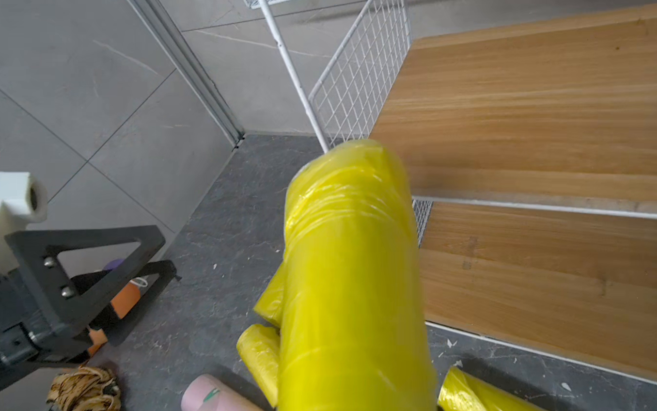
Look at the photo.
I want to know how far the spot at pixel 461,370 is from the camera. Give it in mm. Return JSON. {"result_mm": 325}
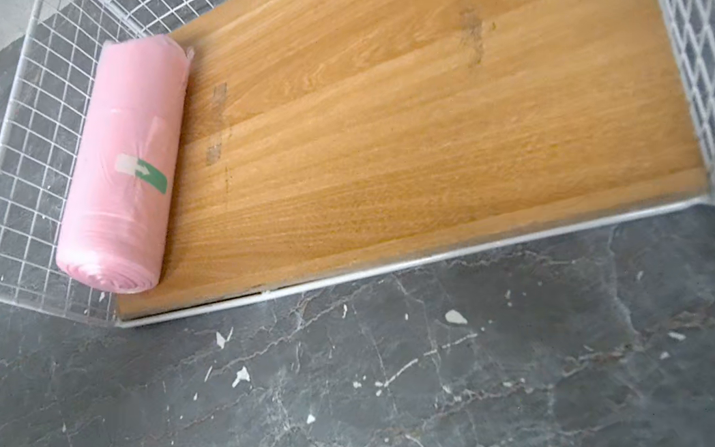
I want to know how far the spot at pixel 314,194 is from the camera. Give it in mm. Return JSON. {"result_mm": 225}
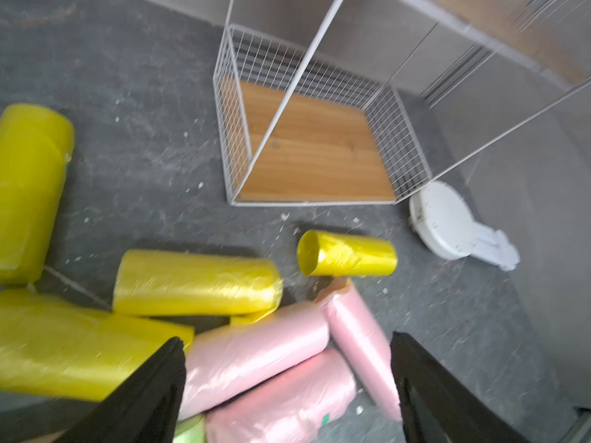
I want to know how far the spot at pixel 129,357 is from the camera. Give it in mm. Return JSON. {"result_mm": 174}
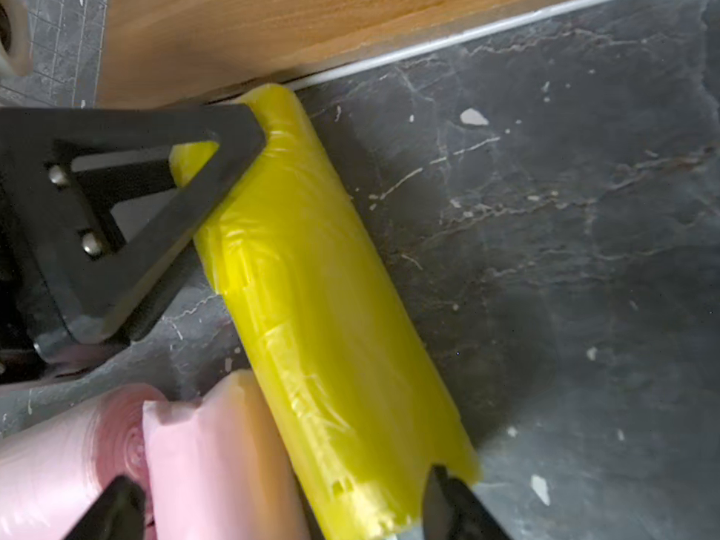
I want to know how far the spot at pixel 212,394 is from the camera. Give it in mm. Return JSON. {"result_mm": 165}
